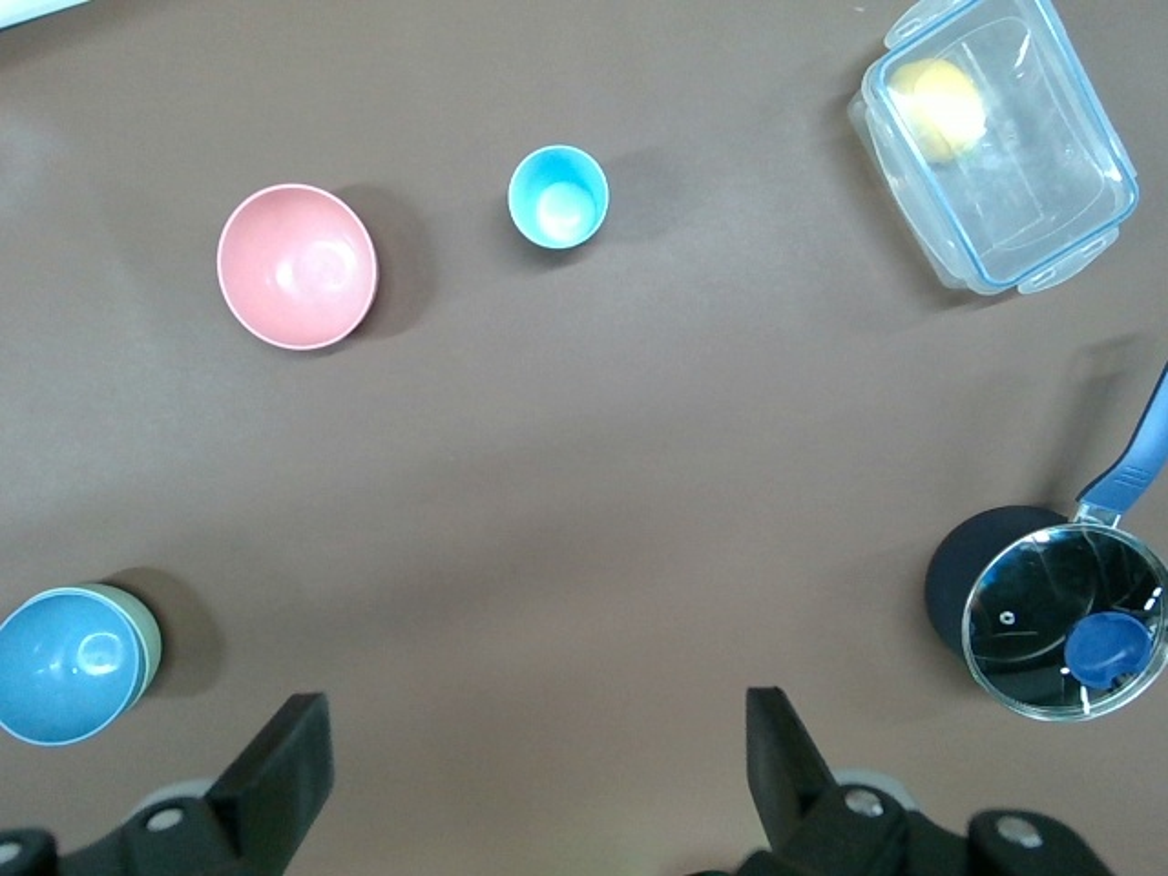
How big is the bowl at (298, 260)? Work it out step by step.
True span ≈ 13.9 cm
Edges: (297, 185), (297, 349)
Span in pixels = 349 - 185 = 164 px
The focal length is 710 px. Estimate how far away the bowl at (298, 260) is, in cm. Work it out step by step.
Distance = focal length · true span / span in pixels = 710 · 13.9 / 164 = 60.2 cm
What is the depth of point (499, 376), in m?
0.643
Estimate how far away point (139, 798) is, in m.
0.736
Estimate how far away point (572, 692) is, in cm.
69.0
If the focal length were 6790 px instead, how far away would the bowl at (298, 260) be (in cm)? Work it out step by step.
Distance = focal length · true span / span in pixels = 6790 · 13.9 / 164 = 575.5 cm
